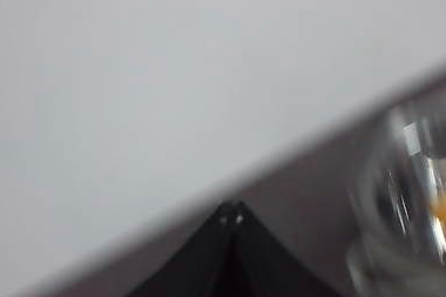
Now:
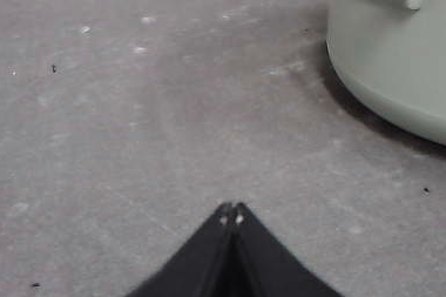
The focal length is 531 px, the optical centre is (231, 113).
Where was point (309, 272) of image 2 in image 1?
on the gripper
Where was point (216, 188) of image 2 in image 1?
out of view
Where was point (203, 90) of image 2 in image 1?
out of view
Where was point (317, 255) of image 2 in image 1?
out of view
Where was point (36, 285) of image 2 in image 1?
out of view
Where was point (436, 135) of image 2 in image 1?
out of view
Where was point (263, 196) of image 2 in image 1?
out of view
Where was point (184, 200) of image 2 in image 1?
out of view
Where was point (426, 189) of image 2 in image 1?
out of view
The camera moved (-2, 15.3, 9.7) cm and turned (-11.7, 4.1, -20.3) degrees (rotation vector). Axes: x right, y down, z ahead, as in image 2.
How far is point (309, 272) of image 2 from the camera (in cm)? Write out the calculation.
Match in image 1: it moves with the camera, so can't triangulate
Depth by eye ~ 9.2 cm
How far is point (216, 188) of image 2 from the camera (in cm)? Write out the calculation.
Match in image 1: out of view, so can't triangulate
Depth by eye ~ 32.2 cm
